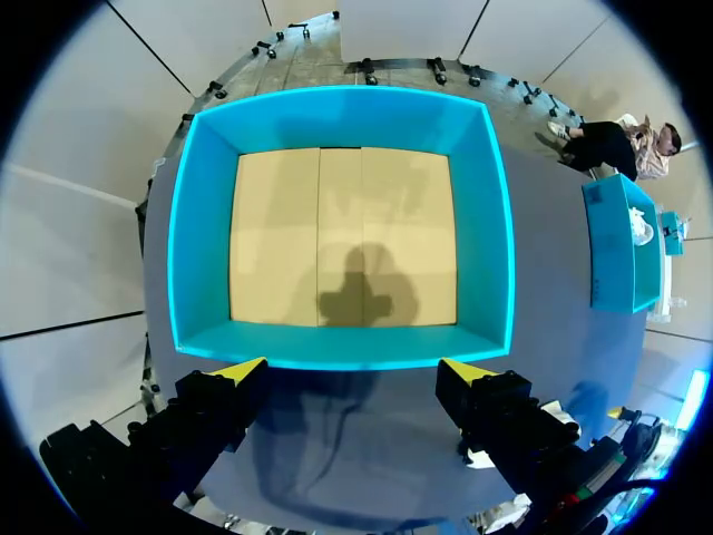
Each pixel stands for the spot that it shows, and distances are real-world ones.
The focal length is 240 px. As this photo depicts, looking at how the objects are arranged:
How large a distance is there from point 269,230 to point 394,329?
0.778ft

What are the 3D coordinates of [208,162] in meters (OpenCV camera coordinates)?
(-0.201, -0.153, 0.254)

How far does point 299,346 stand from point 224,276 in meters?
0.18

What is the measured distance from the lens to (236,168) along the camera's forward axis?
0.33 meters

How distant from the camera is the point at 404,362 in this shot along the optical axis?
204mm

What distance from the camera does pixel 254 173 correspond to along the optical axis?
33.6 cm

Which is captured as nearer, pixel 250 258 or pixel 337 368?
pixel 337 368

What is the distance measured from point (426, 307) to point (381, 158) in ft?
0.78

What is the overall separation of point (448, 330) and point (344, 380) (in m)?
0.18

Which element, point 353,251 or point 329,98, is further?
point 353,251

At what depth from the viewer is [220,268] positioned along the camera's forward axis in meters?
0.31

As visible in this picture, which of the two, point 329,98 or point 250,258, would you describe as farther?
point 250,258

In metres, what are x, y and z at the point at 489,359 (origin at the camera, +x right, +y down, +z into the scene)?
(0.238, 0.152, 0.346)

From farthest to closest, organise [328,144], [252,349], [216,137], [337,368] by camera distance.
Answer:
[328,144], [216,137], [252,349], [337,368]

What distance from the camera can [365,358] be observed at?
0.712ft

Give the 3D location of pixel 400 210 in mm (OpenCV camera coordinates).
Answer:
(69, -94, 339)

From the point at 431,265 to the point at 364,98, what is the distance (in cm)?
24.9

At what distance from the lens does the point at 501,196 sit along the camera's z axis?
0.21 metres

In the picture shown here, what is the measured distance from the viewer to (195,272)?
25.0 centimetres

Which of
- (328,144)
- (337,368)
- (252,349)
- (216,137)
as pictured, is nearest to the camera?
(337,368)

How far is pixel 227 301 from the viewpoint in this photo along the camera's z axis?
0.34 m

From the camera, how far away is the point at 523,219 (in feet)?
1.14

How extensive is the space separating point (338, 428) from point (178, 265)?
1.151 ft
